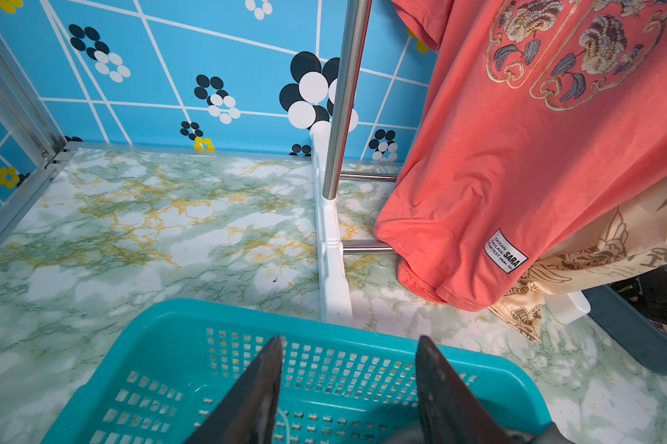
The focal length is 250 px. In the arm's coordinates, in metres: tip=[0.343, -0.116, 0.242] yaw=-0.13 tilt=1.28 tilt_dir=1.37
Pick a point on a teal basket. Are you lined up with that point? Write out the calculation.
Teal basket: at (175, 361)
Where the gripper would land if it went straight down: (294, 432)
Gap right in the picture ≈ -0.116 m
Gap up in the picture ≈ 0.037 m
Picture right, in the arm's axes = (cos(yaw), sin(yaw)) = (cos(-0.13), sin(-0.13)) = (0.992, -0.130)
Picture up, in the arm's axes = (-sin(yaw), cos(yaw)) = (0.130, 0.992)
Move = gap right · picture right + gap up · picture up = -0.116 · (0.992, -0.130) + 0.037 · (0.130, 0.992) = (-0.110, 0.052) m
New position = tip + move = (0.343, -0.116) + (-0.110, 0.052) = (0.233, -0.064) m
Length of the move = √((-0.110)² + 0.052²) = 0.122 m
Lined up (within 0.02 m)? 0.122 ≥ 0.02, so no
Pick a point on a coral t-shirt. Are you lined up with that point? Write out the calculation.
Coral t-shirt: at (553, 130)
Where the gripper would land if it went straight down: (294, 432)
Gap right in the picture ≈ 0.240 m
Gap up in the picture ≈ 0.228 m
Picture right, in the arm's axes = (cos(yaw), sin(yaw)) = (cos(-0.13), sin(-0.13)) = (0.992, -0.130)
Picture up, in the arm's axes = (-sin(yaw), cos(yaw)) = (0.130, 0.992)
Move = gap right · picture right + gap up · picture up = 0.240 · (0.992, -0.130) + 0.228 · (0.130, 0.992) = (0.268, 0.195) m
New position = tip + move = (0.343, -0.116) + (0.268, 0.195) = (0.611, 0.079) m
Length of the move = √(0.268² + 0.195²) = 0.331 m
Lined up (within 0.02 m)? 0.331 ≥ 0.02, so no
